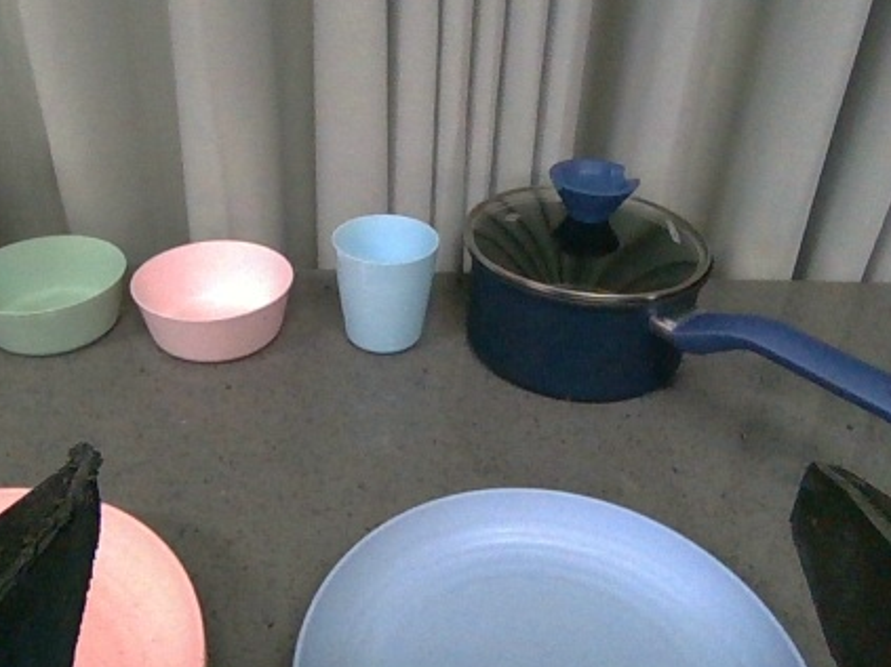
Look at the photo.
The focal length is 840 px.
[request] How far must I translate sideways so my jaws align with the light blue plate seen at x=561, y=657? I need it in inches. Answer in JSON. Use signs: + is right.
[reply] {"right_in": 3.2}
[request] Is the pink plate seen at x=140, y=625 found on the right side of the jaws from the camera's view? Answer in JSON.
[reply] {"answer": false}
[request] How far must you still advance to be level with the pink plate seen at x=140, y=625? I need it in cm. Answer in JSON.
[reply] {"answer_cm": 18.2}
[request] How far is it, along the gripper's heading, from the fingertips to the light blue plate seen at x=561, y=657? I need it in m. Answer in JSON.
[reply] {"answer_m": 0.179}
